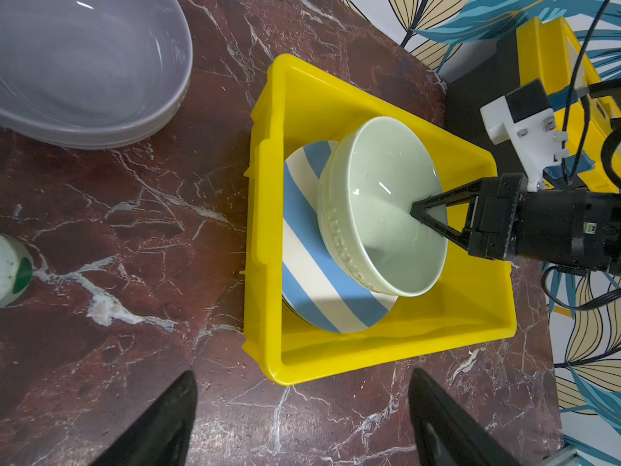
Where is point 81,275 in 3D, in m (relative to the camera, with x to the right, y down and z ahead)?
(-0.183, 0.032, 0.203)

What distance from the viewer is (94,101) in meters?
0.221

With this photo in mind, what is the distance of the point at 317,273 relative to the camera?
0.275m

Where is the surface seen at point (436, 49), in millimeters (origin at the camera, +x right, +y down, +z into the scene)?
(252, -344, 531)

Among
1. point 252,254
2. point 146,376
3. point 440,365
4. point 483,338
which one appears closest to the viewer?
point 252,254

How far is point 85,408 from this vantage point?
19.4 cm

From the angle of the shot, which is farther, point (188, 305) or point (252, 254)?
point (188, 305)

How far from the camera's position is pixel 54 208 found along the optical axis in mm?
201

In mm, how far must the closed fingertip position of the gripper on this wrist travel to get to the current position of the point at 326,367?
114

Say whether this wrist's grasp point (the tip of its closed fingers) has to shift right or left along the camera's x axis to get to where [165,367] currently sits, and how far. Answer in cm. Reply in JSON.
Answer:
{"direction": "left", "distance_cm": 12.3}

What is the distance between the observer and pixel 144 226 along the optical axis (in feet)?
0.760

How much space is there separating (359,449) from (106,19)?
0.494 metres

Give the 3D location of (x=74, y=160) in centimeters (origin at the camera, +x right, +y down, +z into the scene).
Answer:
(-19.7, -5.7, 21.3)

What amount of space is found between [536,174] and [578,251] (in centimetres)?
7.3

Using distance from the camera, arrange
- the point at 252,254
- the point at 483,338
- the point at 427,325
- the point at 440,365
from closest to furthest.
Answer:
the point at 252,254 → the point at 483,338 → the point at 427,325 → the point at 440,365

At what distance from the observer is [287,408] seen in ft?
0.911

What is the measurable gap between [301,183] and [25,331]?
24.8 centimetres

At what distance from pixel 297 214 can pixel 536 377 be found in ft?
2.176

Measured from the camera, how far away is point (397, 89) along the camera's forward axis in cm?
46.5

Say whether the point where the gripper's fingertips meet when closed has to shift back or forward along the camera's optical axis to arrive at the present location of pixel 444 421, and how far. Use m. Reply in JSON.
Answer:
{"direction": "back", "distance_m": 0.022}

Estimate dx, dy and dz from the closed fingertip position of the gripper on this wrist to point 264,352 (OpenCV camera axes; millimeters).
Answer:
(-27, 25, 82)

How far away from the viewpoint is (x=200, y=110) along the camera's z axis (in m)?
0.274

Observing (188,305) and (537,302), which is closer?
(188,305)

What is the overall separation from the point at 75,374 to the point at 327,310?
21.3 cm

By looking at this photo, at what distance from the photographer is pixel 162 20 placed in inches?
8.58

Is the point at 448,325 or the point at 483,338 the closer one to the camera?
the point at 483,338

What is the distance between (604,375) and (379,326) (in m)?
0.665
